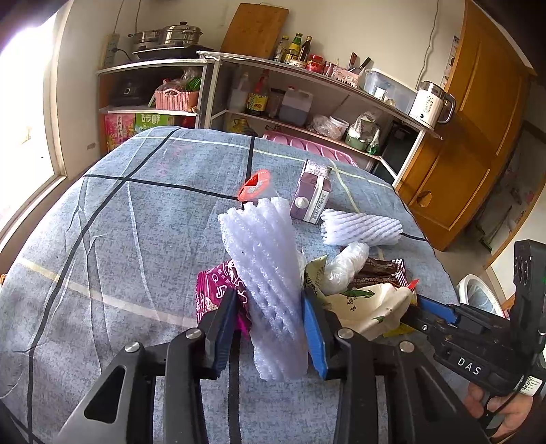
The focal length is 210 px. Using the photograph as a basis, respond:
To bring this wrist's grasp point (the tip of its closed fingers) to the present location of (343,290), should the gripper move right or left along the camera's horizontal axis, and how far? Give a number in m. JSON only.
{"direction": "right", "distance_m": 0.063}

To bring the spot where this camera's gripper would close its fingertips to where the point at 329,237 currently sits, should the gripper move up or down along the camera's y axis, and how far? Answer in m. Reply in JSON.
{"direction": "up", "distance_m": 0.036}

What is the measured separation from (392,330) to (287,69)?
3.154ft

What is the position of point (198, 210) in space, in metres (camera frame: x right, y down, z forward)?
(-0.078, -0.031, 0.216)

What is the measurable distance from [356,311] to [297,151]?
0.342 metres

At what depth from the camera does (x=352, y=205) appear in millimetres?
312

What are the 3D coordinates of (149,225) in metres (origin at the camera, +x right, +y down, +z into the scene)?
(-0.120, -0.014, 0.182)

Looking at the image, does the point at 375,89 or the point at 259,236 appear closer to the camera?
the point at 259,236

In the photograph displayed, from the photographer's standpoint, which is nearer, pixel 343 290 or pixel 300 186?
pixel 343 290

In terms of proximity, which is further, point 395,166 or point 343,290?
point 395,166

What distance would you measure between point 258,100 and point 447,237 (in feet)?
5.516

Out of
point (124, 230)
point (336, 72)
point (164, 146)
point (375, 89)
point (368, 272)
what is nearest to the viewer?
point (124, 230)

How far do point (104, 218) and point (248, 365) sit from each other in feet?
0.649

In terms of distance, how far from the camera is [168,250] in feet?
0.558

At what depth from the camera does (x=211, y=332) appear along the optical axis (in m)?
0.077

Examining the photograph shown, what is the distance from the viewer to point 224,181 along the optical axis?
0.268 metres

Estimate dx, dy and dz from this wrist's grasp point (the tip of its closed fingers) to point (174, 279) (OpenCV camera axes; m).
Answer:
(-0.077, -0.002, 0.024)

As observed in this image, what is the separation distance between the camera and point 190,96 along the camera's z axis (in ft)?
2.394

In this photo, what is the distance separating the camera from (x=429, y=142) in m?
0.848

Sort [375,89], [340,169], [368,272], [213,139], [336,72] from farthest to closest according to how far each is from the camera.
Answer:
[336,72] → [375,89] → [340,169] → [213,139] → [368,272]

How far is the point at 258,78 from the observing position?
35.69 inches

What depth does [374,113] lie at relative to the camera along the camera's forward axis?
88.0 centimetres

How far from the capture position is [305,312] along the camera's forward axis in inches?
4.09

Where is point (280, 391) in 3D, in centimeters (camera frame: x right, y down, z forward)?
(0.7, 10.3, 11.5)

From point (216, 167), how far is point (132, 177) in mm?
124

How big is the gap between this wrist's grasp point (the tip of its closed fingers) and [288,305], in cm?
2.4

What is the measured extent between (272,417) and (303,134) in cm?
128.8
